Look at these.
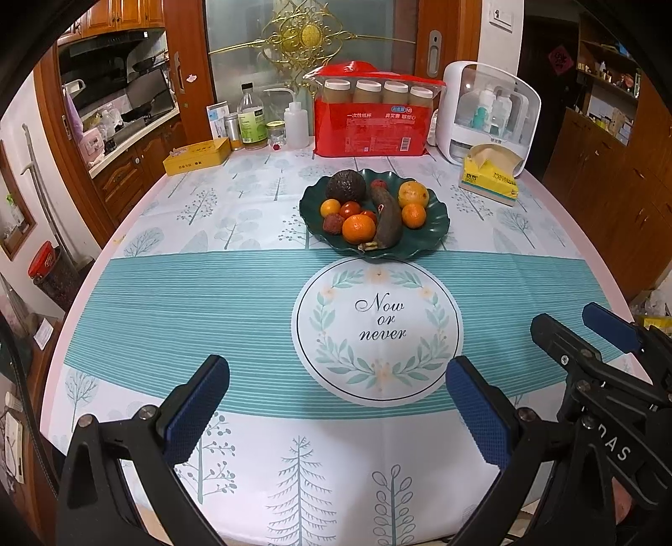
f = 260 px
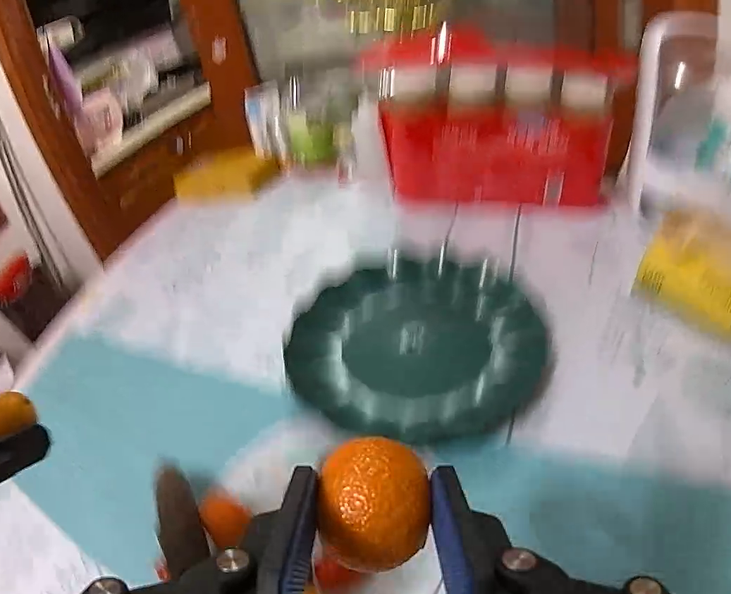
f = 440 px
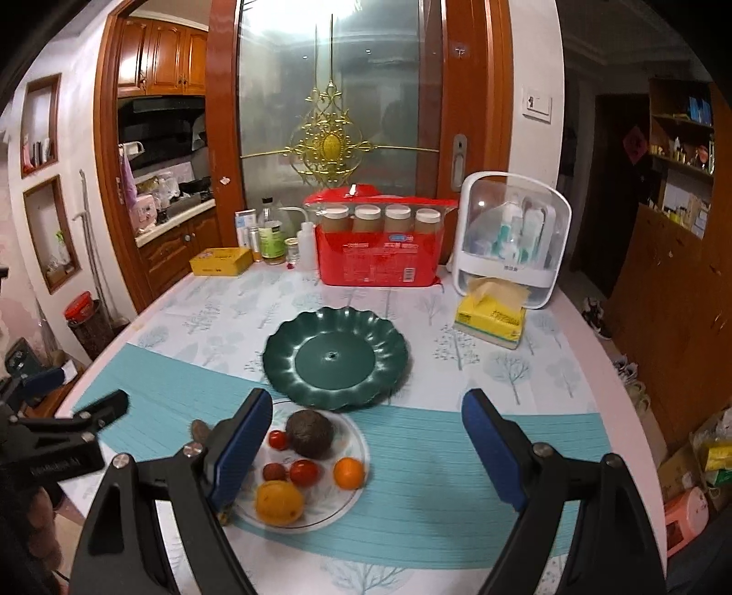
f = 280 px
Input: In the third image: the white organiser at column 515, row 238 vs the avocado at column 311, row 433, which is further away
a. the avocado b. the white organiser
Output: b
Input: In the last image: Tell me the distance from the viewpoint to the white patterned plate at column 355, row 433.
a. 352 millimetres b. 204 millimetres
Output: a
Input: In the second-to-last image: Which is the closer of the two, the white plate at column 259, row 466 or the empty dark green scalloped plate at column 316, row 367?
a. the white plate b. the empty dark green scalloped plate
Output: a
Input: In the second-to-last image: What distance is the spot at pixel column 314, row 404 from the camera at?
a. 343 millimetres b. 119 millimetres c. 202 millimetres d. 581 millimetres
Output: a
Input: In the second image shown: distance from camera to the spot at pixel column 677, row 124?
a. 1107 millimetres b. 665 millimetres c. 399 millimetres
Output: c
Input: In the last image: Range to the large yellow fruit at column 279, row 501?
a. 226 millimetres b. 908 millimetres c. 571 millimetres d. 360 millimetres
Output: a
